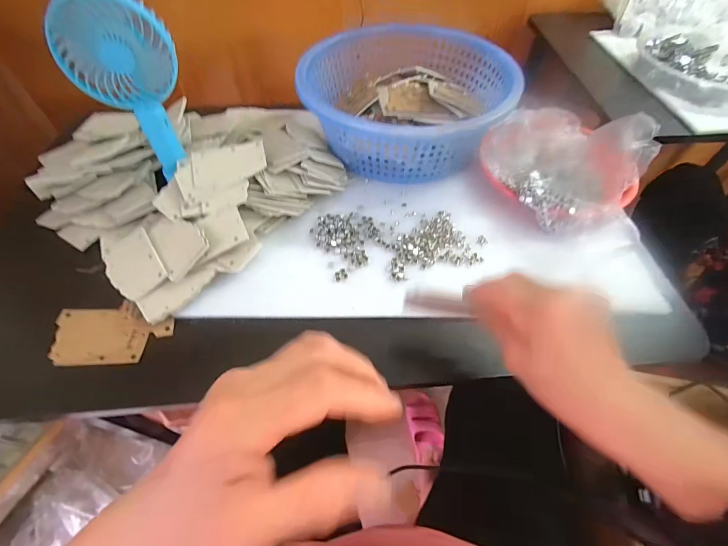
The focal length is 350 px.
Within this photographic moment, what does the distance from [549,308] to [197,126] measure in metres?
0.518

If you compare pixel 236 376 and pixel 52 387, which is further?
pixel 52 387

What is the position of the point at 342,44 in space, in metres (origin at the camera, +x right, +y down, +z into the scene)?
(-0.031, -0.324, 0.495)

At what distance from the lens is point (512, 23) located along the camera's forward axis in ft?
2.790

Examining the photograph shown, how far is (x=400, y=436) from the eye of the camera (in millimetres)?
965

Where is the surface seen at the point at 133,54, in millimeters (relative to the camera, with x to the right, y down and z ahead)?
(-224, -212, 339)

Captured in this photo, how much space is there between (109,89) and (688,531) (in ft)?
1.991

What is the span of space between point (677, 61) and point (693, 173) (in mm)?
780

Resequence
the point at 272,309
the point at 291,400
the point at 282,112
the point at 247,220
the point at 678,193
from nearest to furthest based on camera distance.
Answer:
the point at 291,400 → the point at 272,309 → the point at 247,220 → the point at 282,112 → the point at 678,193

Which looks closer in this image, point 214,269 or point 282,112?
point 214,269

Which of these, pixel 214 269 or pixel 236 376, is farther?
pixel 214 269

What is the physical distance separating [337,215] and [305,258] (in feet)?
0.241

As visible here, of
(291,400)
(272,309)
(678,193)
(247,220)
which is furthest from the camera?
(678,193)

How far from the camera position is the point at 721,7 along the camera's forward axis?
2.403 ft

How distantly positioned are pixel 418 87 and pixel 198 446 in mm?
457

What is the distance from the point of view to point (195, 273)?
14.37 inches

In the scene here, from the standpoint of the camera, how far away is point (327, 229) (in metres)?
0.419

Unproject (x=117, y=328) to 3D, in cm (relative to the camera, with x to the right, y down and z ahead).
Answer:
(-24.8, 5.5, 35.1)

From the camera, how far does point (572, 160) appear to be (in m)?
0.432

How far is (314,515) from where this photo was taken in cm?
14.6

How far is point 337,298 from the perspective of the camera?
37.3 cm

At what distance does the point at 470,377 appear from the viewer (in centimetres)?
36.0

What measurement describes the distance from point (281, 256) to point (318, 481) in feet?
0.903
